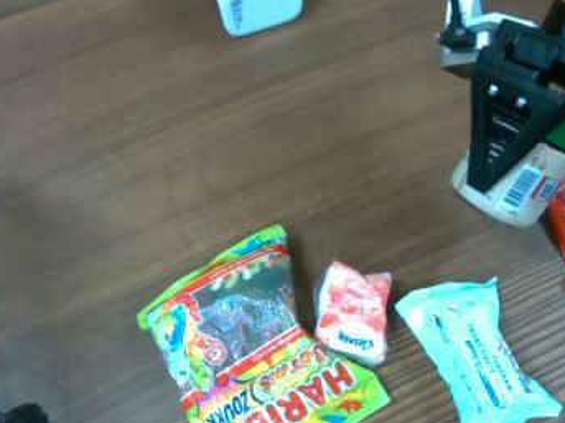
<question>What's the distance to the point at (471, 246) from the camera position? In cm, please. No need to be exact. Answer in a sentence.</question>
<answer>The camera is separated from the point at (471, 246) by 45 cm.</answer>
<question>Checking: how far is the point at (107, 106) from my camera right now? In cm, please. No need to be exact. Answer in a sentence.</question>
<answer>Looking through the camera, the point at (107, 106) is about 56 cm away.</answer>
<question>What's the straight distance from the point at (397, 357) over to the point at (471, 246)? In cm, please. No need to be exact. Answer in a sentence.</question>
<answer>The point at (397, 357) and the point at (471, 246) sit about 12 cm from each other.</answer>
<question>For the point at (308, 280) and the point at (219, 13), whose distance to the camera is larger? Answer in a sentence.</question>
<answer>When the point at (308, 280) and the point at (219, 13) are compared by camera distance, the farther is the point at (219, 13).</answer>
<question>Depth to the point at (366, 53), please. In cm, please. No need to be exact. Answer in a sentence.</question>
<answer>Along the camera's viewing axis, the point at (366, 53) is 57 cm out.</answer>
